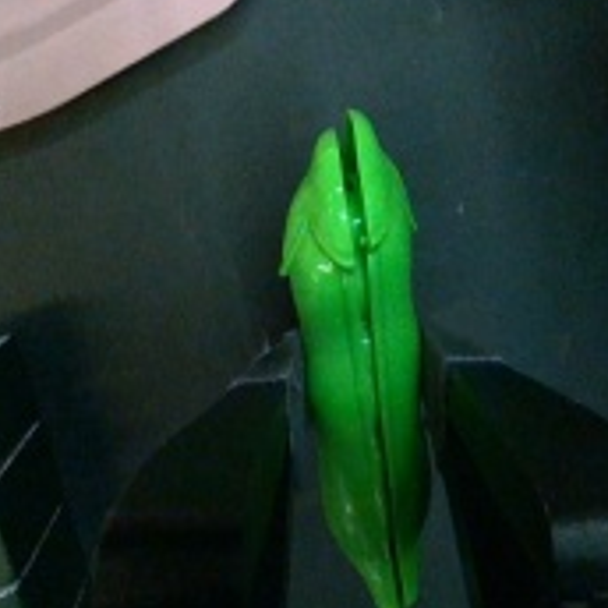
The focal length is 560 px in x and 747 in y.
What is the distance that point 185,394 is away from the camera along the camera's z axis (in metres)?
0.189

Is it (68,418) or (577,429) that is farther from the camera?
(68,418)

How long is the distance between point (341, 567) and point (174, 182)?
0.118 metres

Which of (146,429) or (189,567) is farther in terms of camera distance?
(146,429)

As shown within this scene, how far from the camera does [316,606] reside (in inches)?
8.05

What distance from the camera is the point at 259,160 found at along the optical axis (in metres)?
0.181

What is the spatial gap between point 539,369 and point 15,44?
0.191 metres

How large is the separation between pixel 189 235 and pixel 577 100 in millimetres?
138

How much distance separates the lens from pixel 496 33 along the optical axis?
18.2 centimetres

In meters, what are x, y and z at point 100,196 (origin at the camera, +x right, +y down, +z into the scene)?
(-0.064, -0.026, 0.178)

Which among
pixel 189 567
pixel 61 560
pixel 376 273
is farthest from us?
pixel 61 560

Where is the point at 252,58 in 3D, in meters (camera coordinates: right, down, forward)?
(-0.016, -0.059, 0.176)

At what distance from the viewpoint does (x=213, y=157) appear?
17.9 centimetres

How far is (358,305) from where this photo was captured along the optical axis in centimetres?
12.5

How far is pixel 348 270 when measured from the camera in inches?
4.90

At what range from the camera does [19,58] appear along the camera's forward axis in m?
0.166

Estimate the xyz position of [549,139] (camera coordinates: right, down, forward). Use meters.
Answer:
(0.086, -0.043, 0.189)

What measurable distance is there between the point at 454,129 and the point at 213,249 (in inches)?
3.39

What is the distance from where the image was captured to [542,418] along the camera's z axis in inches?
3.57

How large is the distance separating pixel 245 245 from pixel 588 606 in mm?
135

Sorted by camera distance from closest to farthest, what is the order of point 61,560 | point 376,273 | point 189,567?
point 189,567 → point 376,273 → point 61,560

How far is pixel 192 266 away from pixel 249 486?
4.32 inches

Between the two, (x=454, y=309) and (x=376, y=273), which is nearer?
(x=376, y=273)
